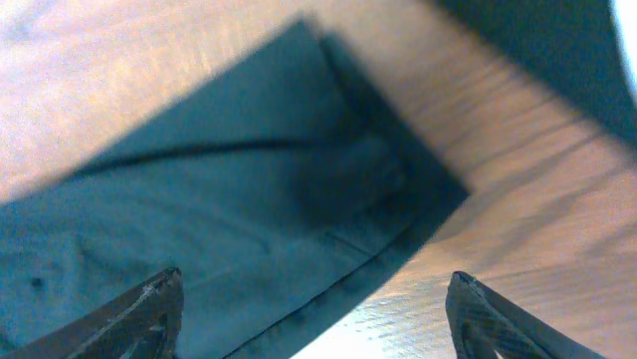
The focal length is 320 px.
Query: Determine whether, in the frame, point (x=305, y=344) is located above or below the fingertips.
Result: Below.
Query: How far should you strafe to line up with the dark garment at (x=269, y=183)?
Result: Left by 1.1 inches.
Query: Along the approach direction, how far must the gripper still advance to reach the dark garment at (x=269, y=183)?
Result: 4.0 inches.
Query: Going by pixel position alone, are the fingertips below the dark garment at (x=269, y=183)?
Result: Yes.
